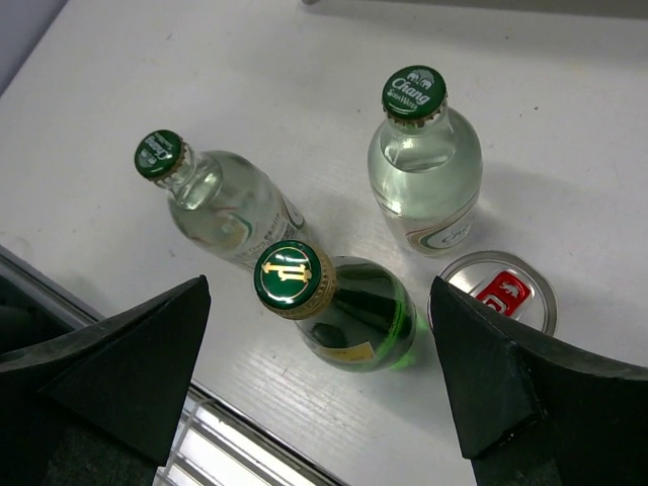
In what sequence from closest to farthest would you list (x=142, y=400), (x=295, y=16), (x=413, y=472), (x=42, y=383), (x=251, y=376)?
(x=42, y=383)
(x=142, y=400)
(x=413, y=472)
(x=251, y=376)
(x=295, y=16)

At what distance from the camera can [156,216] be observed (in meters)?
0.400

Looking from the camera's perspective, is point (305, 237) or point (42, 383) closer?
point (42, 383)

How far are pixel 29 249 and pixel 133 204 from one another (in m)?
0.137

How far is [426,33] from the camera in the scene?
37.7cm

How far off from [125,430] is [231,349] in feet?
0.822

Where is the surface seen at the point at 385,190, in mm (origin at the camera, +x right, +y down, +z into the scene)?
(29, -27, 219)

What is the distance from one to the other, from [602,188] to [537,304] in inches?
7.33

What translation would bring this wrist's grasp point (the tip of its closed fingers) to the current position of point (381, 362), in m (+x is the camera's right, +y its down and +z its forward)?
(0.032, 0.048, 0.068)

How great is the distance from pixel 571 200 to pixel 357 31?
0.260 m

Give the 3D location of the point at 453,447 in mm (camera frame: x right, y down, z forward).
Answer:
(82, 140, 269)

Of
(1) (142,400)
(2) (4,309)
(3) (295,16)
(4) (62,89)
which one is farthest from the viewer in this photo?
(4) (62,89)

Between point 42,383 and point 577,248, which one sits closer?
point 42,383

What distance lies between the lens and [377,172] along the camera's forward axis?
21.6cm

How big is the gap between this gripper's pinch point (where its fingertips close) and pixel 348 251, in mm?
185

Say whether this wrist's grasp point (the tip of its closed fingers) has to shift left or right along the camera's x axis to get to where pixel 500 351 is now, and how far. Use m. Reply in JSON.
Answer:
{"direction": "right", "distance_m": 0.042}

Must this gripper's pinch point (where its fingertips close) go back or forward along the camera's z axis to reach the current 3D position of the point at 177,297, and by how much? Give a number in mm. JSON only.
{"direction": "back", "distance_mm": 27}

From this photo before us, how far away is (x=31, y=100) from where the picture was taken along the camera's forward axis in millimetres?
516

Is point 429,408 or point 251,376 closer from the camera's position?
point 429,408

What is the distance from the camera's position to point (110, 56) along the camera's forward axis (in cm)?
49.8

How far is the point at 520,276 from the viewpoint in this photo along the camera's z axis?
0.167 meters

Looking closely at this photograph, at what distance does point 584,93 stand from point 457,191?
19.6cm

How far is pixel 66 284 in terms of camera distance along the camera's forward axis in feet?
1.334

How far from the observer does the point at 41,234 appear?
0.438 m

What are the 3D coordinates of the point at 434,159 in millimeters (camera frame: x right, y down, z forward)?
(50, -40, 194)

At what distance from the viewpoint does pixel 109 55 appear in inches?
19.67

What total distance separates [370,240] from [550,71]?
208 millimetres
